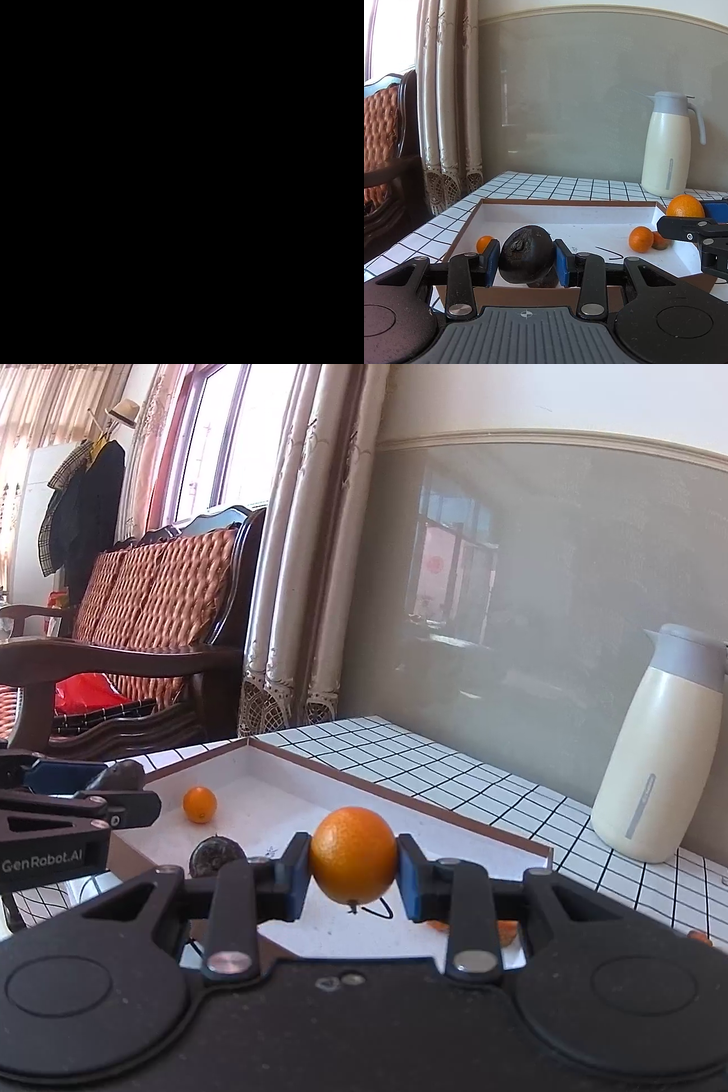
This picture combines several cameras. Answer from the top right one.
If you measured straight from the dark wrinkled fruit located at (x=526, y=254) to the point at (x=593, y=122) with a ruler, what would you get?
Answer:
About 0.604 m apart.
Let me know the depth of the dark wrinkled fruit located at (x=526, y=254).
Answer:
0.128 m, roughly.
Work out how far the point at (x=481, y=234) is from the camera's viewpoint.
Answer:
I'd say 0.356 m.
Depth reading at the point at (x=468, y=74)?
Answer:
About 0.624 m from the camera.
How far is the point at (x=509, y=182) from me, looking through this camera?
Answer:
That's 0.645 m.
